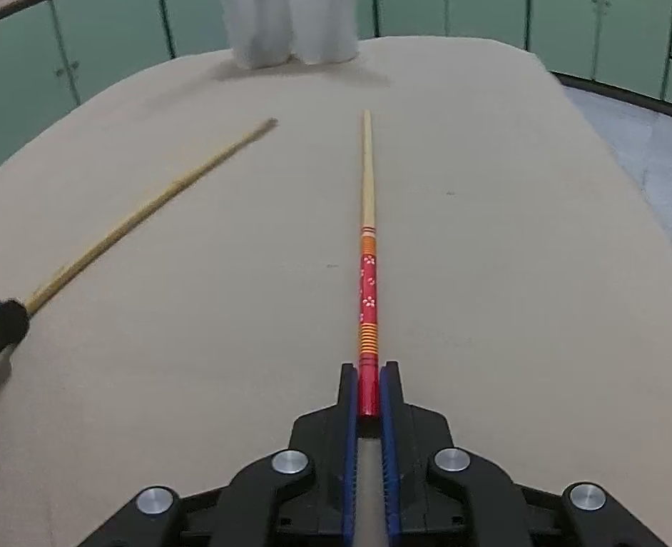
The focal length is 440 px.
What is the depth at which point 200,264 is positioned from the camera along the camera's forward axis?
190 mm

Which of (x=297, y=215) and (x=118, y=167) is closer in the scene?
(x=297, y=215)

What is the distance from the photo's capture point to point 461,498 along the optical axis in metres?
0.068

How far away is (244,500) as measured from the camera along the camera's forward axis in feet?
0.219

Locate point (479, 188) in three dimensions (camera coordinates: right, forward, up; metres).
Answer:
(0.073, 0.213, 0.044)

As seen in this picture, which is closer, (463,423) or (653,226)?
(463,423)

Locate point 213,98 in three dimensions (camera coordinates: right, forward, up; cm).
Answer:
(-12.0, 38.6, 16.7)

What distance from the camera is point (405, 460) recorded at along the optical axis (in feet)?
0.259

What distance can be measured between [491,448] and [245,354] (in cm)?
8.6

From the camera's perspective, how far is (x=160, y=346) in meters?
0.155

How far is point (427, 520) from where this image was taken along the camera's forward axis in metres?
0.065

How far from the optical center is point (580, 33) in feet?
5.357

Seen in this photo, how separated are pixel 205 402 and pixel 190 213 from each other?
12.2cm

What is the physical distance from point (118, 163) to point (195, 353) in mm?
217

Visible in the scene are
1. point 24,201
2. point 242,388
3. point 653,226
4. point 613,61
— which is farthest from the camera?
point 613,61

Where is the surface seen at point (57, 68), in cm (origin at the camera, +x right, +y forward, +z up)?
(-97.6, 116.5, 68.9)

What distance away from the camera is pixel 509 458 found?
107 mm

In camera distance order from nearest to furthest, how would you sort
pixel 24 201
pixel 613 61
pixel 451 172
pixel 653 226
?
pixel 653 226
pixel 451 172
pixel 24 201
pixel 613 61

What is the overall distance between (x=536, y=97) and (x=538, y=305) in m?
0.246

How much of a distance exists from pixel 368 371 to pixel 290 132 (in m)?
0.210

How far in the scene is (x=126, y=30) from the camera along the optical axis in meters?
1.301

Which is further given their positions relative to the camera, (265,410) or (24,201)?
(24,201)

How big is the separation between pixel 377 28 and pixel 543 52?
3.376 feet
